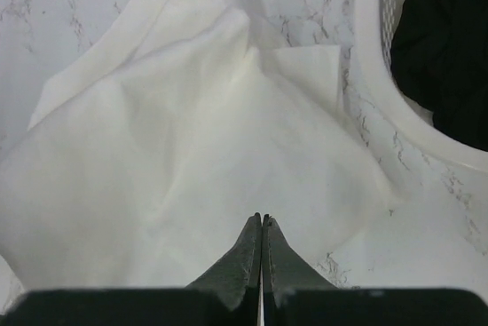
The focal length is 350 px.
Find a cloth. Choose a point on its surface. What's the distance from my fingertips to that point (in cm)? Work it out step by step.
Where the fingertips would meet: at (262, 226), depth ≈ 14.9 cm
Cloth: at (159, 178), depth ≈ 26.0 cm
Ahead = object depth − fingertip depth = 26.0 − 14.9 = 11.1 cm
Right of the fingertips ≈ -7.9 cm
Down from the fingertips ≈ -2.0 cm
Total distance = √(ahead² + right² + down²) = √(11.1² + (-7.9)² + (-2.0)²) = 13.8 cm
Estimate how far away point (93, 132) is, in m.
0.235
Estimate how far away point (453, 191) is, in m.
0.232
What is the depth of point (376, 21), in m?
0.168
